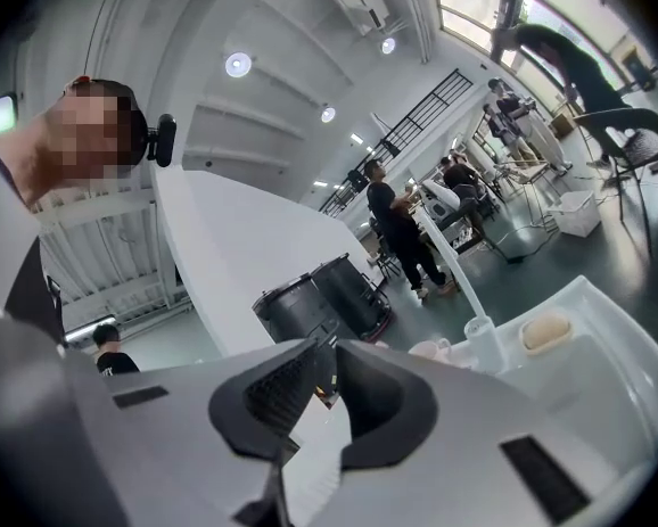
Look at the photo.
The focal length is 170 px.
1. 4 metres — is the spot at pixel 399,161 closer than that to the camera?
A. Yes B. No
B
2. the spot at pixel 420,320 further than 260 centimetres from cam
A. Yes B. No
B
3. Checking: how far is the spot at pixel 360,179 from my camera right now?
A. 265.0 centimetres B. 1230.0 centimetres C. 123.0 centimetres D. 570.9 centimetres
D
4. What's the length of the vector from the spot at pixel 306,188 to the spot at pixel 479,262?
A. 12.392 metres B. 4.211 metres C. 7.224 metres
C
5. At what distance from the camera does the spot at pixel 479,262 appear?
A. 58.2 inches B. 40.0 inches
A
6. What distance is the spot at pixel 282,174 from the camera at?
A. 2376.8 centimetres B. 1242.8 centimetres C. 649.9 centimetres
C
